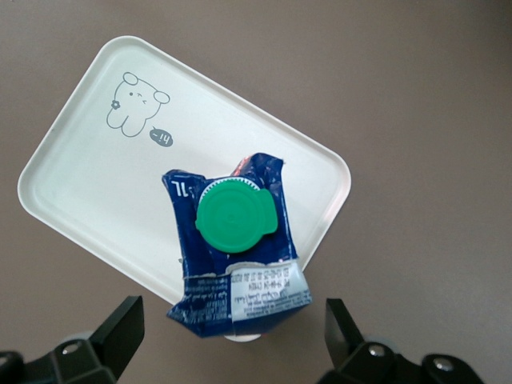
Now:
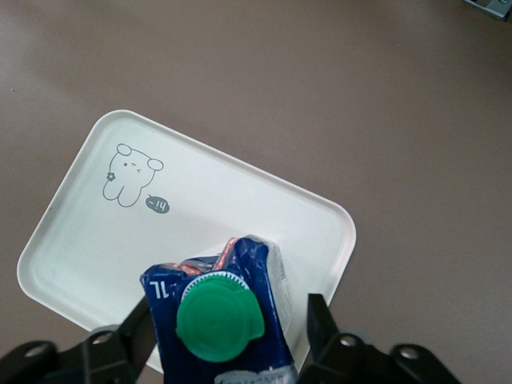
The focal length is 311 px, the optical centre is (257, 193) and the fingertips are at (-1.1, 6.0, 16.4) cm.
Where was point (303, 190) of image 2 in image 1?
[305, 136]
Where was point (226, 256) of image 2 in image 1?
[242, 167]
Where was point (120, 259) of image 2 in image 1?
[121, 187]
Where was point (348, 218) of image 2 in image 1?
[345, 168]
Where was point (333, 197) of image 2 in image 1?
[333, 147]
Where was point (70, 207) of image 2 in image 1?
[73, 131]
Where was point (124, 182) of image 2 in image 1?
[129, 112]
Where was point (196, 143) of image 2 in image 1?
[204, 79]
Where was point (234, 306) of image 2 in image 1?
[251, 204]
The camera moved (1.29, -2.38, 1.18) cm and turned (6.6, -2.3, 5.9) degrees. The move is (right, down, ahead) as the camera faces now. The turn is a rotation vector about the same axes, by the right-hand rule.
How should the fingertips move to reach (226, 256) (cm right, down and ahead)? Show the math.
In image 1: (242, 167)
Lens distortion: small
With the camera's turn undone = (242, 167) rotated by (-6.6, 2.3, -5.9) degrees = (254, 204)
Shift in y = 204 − 256 = -52 px
Pixels from centre = 204 − 193 = 11 px
Depth = (focal length × move down − pixels from centre × move ahead) ÷ shift = (311 × (-2.38) − 11 × 1.18) ÷ (-52) = (-740.18 − 12.98) ÷ (-52) = -753.16 ÷ (-52) = 14.5 cm
Right of the camera = (x − centre x) × depth ÷ focal length = (226 − 257) × 14.5 ÷ 311 = -1.4 cm
Down from the camera = (y − centre y) × depth ÷ focal length = (256 − 193) × 14.5 ÷ 311 = 2.9 cm
From the fingertips = (right, down, depth) − fingertips = (-1.4, 2.9, 14.5) − (-1.1, 6.0, 16.4) = (-0.3, -3.1, -1.9) cm
Between the fingers? no
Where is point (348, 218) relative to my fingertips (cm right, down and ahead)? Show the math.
In image 1: (345, 168)
Lens distortion: small
With the camera's turn undone = (345, 168) rotated by (-6.6, 2.3, -5.9) degrees = (357, 194)
Shift in y = 194 − 218 = -24 px
Pixels from centre = 194 − 193 = 1 px
Depth = (focal length × move down − pixels from centre × move ahead) ÷ shift = (311 × (-2.38) − 1 × 1.18) ÷ (-24) = (-740.18 − 1.18) ÷ (-24) = -741.36 ÷ (-24) = 30.9 cm
Right of the camera = (x − centre x) × depth ÷ focal length = (348 − 257) × 30.9 ÷ 311 = 9.0 cm
Down from the camera = (y − centre y) × depth ÷ focal length = (218 − 193) × 30.9 ÷ 311 = 2.5 cm
From the fingertips = (right, down, depth) − fingertips = (9.0, 2.5, 30.9) − (-1.1, 6.0, 16.4) = (10.1, -3.5, 14.5) cm
Between the fingers? no
